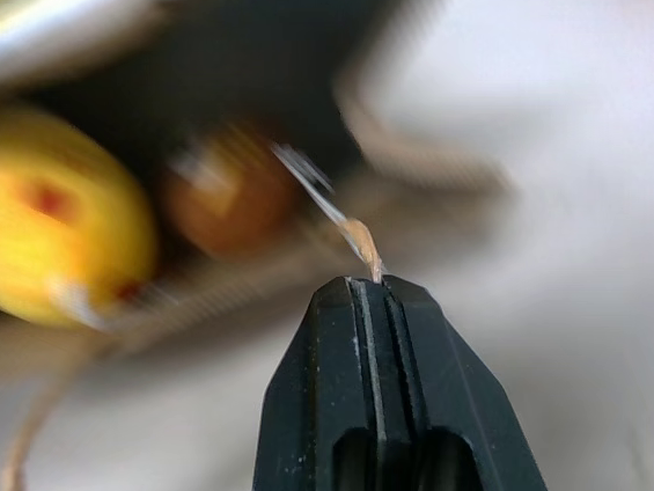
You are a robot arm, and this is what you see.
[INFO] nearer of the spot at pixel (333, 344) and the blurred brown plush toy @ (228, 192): spot at pixel (333, 344)
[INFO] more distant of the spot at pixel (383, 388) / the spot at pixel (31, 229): spot at pixel (31, 229)
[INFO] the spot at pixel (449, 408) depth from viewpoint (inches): 2.3
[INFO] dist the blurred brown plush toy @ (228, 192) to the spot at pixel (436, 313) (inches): 3.6
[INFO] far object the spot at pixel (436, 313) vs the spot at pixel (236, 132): spot at pixel (236, 132)
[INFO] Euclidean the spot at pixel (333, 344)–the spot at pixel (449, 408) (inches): 0.7
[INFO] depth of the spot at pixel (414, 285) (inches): 3.2
